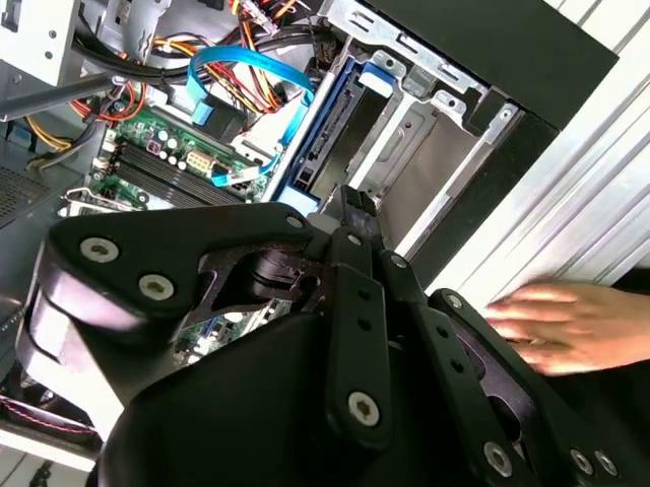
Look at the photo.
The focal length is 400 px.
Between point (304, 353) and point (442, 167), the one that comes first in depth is point (304, 353).
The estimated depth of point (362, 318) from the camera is 86 mm.
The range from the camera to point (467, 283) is 434 mm.
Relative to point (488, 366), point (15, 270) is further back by 235 mm.
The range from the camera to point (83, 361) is 69 mm.
